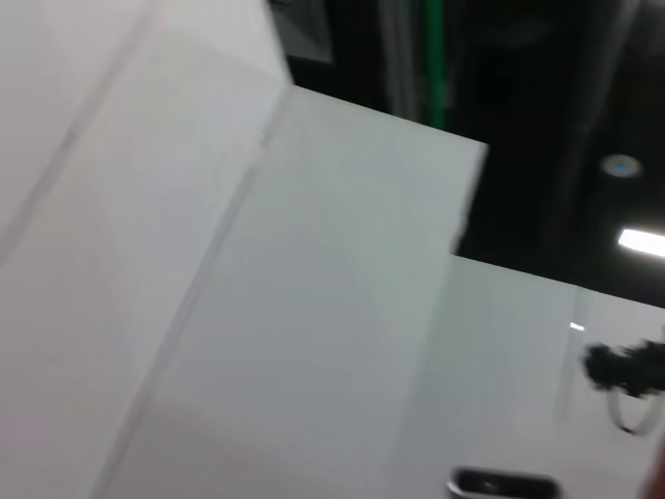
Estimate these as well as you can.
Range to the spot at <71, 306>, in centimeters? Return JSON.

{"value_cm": 73.2}

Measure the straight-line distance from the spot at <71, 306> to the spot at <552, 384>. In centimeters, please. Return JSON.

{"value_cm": 99.3}

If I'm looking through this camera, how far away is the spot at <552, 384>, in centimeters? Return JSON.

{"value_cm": 133.0}

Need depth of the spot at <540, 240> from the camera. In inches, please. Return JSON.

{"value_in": 126.3}

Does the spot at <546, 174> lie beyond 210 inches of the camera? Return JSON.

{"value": false}

